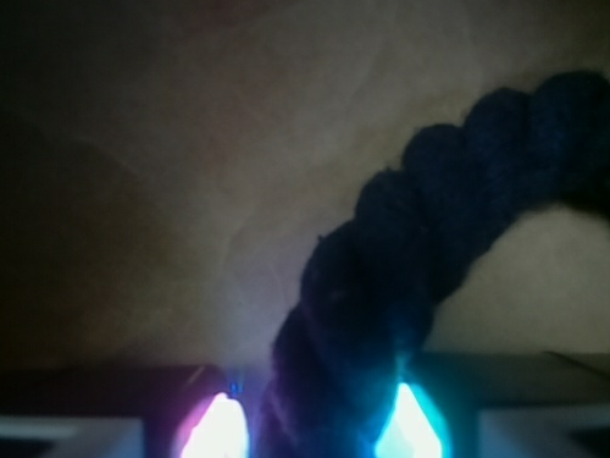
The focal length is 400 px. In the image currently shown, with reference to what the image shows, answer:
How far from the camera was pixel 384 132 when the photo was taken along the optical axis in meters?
0.063

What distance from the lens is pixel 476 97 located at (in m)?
0.064

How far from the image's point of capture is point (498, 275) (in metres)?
0.062

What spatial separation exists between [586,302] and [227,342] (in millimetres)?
56

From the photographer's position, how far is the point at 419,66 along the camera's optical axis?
62 millimetres

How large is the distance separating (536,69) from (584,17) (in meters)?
0.012

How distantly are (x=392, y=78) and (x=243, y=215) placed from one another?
31 mm

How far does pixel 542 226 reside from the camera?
2.44 inches

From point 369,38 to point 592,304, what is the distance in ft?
0.174

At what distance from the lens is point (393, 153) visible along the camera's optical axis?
0.064m

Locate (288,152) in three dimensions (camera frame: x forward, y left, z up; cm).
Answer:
(6.2, 0.3, 1.2)

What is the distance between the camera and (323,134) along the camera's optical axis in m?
0.062

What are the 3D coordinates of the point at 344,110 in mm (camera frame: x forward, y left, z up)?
(62, -6, 18)

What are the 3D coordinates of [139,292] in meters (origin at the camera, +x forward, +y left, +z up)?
(0.062, 0.026, -0.010)

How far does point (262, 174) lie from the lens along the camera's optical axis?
0.204ft

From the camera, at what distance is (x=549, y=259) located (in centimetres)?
6.1

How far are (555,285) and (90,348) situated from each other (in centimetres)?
7.4
